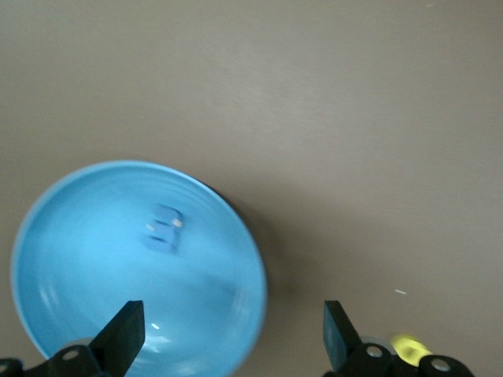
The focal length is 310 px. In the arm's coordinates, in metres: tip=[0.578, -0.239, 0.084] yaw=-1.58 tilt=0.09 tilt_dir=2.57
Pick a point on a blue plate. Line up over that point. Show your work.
Blue plate: at (122, 231)
Where the gripper would land: (244, 258)
Offset right in the image ≈ -0.100 m
Offset up in the image ≈ 0.018 m
Image right, in the arm's axes = (cos(yaw), sin(yaw)) = (cos(-1.58), sin(-1.58)) = (-0.009, -1.000)
Image up, in the arm's axes = (-sin(yaw), cos(yaw)) = (1.000, -0.009)
Move = offset right × image right + offset up × image up = -0.100 × (-0.009, -1.000) + 0.018 × (1.000, -0.009) = (0.019, 0.100) m
Goal = tip + move = (0.578, -0.239) + (0.019, 0.100) = (0.597, -0.139) m
Distance to move = √(0.019² + 0.100²) = 0.102 m
Lined up before the move (within 0.02 m)? 0.102 ≥ 0.02, so no
